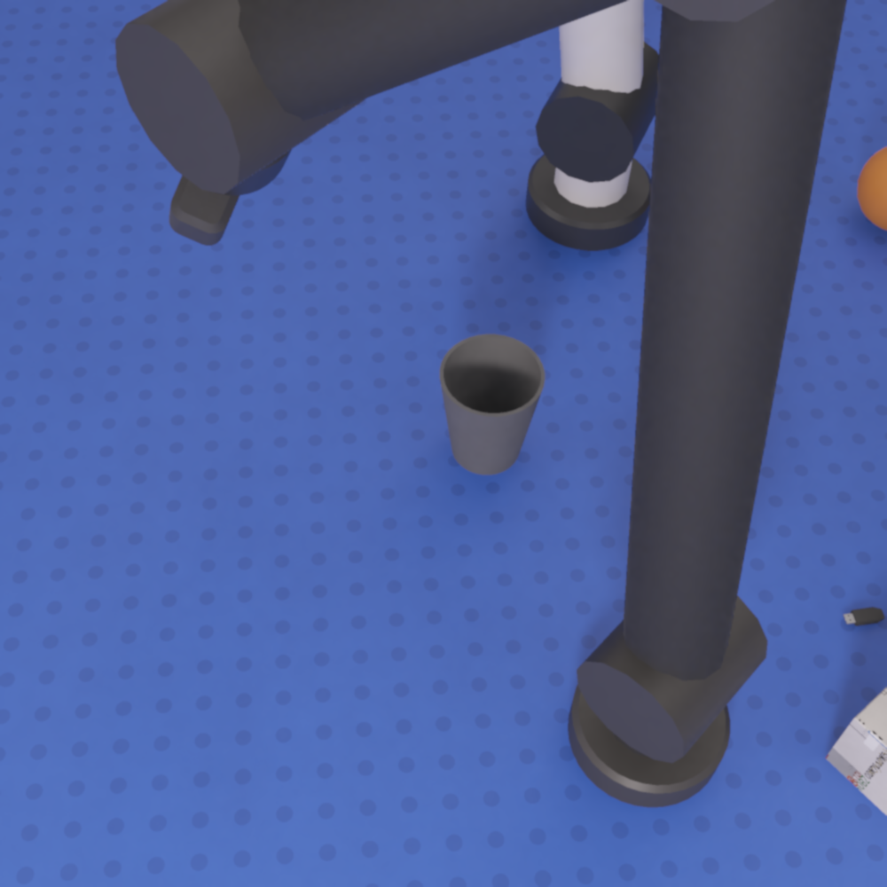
Prompt: How far off is the plug seen at (864, 616) from whoever took this picture? Tell me briefly.
Response: The depth of the plug seen at (864, 616) is 92.3 cm.

Prompt: The surface at (610, 694) or the cup seen at (490, 388), which one's closer? Answer in a sentence.
Response: Between the cup seen at (490, 388) and the surface at (610, 694), the lens is nearest to the surface at (610, 694).

Prompt: How far away from the viewer does the surface at (194, 809) sit? Answer in a sentence.
Response: The camera sees the surface at (194, 809) at a depth of 83.3 cm.

Prompt: Give the depth of the surface at (123, 766) relative to the camera. Answer in a sentence.
Response: The distance from the camera to the surface at (123, 766) comes out to 84.8 cm.

Prompt: Compute the depth of the surface at (514, 408) in camera coordinates. Answer in a sentence.
Response: The distance from the camera to the surface at (514, 408) is 99.9 cm.

Prompt: I'd like the distance from the camera to the surface at (879, 698). Tell me briefly.
Response: The surface at (879, 698) sits 81.6 cm from the camera.

Prompt: How far do you reckon the plug seen at (864, 616) is from the cup seen at (490, 388)? Answer in a sentence.
Response: The distance of the plug seen at (864, 616) from the cup seen at (490, 388) is about 33.2 cm.

